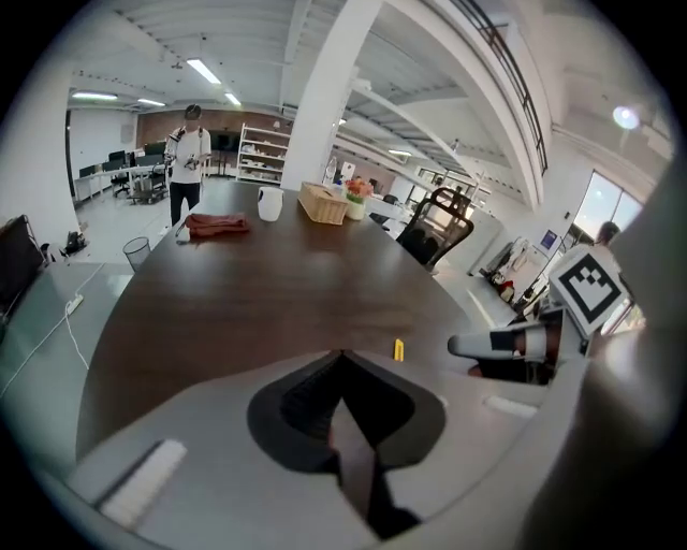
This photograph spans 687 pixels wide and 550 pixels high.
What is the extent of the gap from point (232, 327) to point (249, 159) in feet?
17.521

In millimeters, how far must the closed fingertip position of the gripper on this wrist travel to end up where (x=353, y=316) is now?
156

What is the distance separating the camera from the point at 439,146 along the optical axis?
1067mm

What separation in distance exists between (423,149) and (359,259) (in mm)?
1907

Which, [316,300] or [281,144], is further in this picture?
[281,144]

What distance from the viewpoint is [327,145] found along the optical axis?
31.87 inches

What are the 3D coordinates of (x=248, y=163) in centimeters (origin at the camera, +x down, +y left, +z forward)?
(-313.5, 256.5, 367.7)

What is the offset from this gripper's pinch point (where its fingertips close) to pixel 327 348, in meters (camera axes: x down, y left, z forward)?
(0.047, 0.024, 0.097)

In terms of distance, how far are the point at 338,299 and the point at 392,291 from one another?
0.138 meters

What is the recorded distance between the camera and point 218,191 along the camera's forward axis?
50.1 cm

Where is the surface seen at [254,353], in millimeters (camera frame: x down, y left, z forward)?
(95, 101, 169)

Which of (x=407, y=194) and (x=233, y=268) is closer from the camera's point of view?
(x=233, y=268)

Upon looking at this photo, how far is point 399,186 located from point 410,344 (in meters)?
5.716

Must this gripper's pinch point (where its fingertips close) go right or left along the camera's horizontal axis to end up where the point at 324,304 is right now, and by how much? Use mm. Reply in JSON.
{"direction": "left", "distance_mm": 33}

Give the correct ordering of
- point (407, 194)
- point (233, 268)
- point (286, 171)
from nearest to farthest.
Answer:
1. point (233, 268)
2. point (286, 171)
3. point (407, 194)

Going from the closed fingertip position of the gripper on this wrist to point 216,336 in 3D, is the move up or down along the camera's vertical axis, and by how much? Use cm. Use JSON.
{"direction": "down", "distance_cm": 2.3}

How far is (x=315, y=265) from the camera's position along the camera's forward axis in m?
0.334

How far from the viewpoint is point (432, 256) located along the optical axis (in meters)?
1.011

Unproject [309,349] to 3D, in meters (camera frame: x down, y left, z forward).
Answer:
(0.097, 0.039, 0.197)

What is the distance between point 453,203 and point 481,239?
11.848 ft

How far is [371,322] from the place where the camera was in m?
0.266

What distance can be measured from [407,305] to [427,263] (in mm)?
840

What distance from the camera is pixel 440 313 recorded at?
34.9 centimetres

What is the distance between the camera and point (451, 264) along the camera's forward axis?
356.8 centimetres

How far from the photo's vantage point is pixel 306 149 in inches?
30.15

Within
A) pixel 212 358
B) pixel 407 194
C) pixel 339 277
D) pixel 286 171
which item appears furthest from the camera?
pixel 407 194

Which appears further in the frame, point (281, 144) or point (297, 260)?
point (281, 144)
